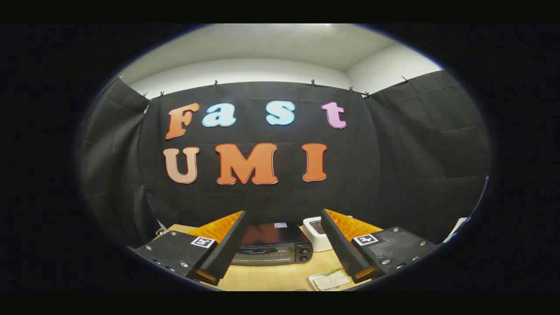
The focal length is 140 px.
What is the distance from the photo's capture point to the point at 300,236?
43.7 centimetres

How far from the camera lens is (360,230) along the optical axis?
89 millimetres

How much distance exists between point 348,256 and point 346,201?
89.1 centimetres

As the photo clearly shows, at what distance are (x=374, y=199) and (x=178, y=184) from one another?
4.341 ft

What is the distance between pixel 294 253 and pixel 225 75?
1.907 m

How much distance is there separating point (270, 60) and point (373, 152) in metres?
1.749

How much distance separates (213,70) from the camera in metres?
1.241

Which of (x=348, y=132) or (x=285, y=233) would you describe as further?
(x=348, y=132)

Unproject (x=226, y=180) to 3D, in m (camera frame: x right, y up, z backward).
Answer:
(-0.303, -0.102, -0.713)

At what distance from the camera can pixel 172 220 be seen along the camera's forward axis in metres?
0.653

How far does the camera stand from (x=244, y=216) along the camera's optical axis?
0.138m

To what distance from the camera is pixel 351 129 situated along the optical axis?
855 mm

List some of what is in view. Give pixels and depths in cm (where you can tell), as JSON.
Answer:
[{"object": "toaster oven", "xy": [273, 247], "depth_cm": 36.8}, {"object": "white appliance", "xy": [316, 234], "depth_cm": 49.6}, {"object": "wooden bench", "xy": [271, 275]}]

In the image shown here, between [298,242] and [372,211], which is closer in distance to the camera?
[298,242]

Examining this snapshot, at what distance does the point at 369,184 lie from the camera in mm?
878

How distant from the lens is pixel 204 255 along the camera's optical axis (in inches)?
2.20

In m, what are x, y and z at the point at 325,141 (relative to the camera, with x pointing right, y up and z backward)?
(0.247, 0.145, -0.816)
